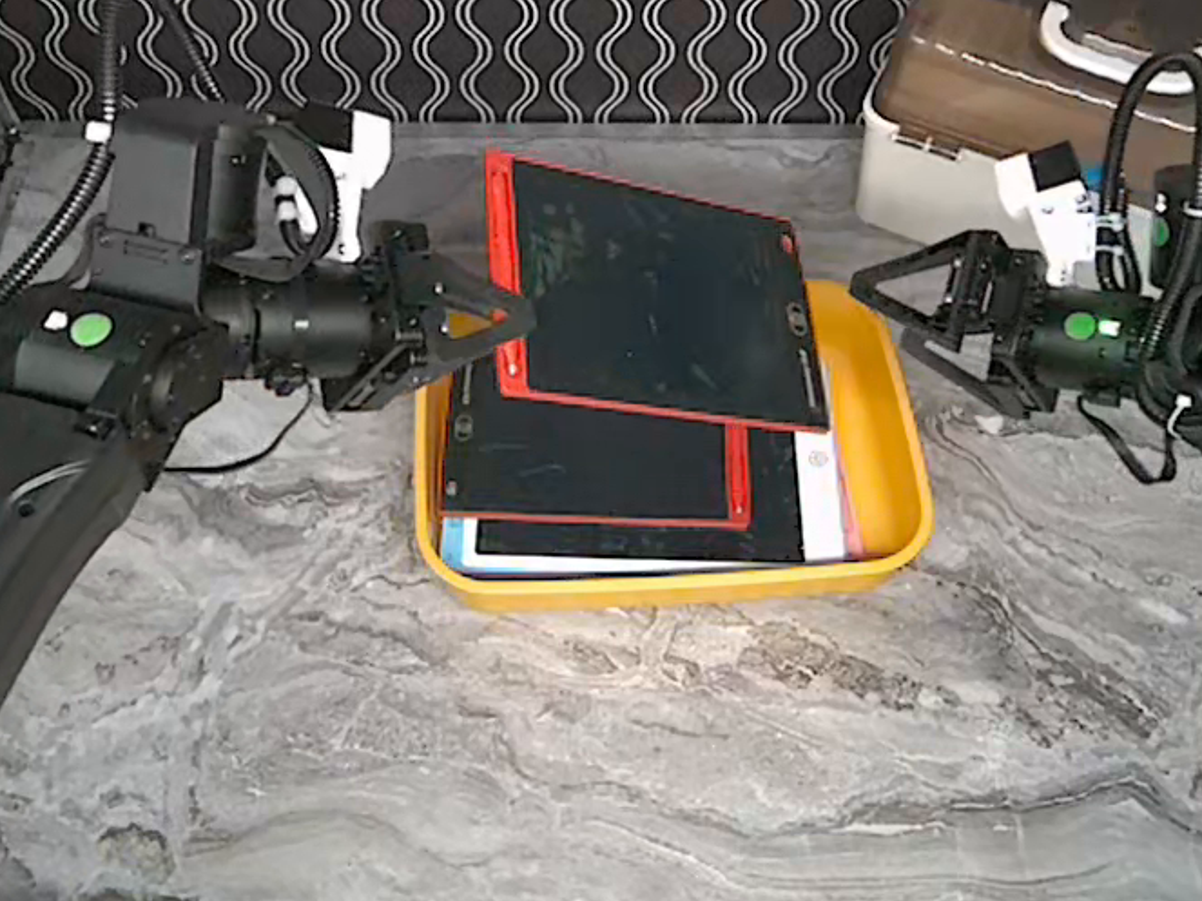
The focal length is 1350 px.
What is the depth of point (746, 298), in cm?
81.1
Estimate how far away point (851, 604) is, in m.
0.938
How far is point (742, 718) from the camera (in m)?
0.894
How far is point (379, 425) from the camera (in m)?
1.031
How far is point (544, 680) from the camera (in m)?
0.910
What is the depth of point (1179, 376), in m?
0.647
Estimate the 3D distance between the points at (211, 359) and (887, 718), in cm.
55.1
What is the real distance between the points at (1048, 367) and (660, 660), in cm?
34.6
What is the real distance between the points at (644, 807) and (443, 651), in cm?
17.0
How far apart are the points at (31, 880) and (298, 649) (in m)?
0.208
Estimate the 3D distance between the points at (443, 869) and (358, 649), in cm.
15.6
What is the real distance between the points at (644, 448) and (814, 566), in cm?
14.6
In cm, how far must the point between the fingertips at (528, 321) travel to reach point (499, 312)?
1.6
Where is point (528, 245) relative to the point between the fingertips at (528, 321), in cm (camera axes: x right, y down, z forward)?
-0.1, -4.0, 2.7
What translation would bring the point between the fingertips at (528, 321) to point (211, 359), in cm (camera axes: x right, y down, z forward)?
-12.9, 1.1, -14.3
